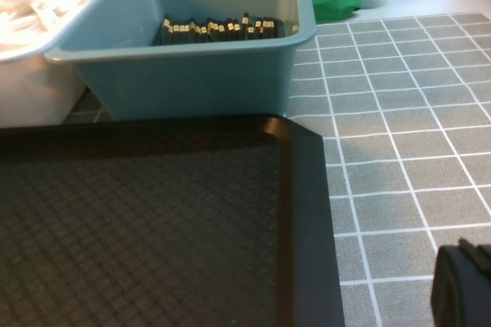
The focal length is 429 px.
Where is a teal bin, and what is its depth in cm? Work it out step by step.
Pixel: (187, 81)
Endpoints: (45, 53), (295, 53)
Apparent size = 295 − 45 = 250 px
Actual size ≈ 20.3 cm
Depth = focal length × actual size / apparent size = 429 × 20.3 / 250 = 34.8 cm
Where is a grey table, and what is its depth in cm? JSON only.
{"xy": [447, 129], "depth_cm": 40.8}
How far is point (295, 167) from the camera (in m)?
0.322
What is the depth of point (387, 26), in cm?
60.0
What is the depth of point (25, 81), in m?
0.372
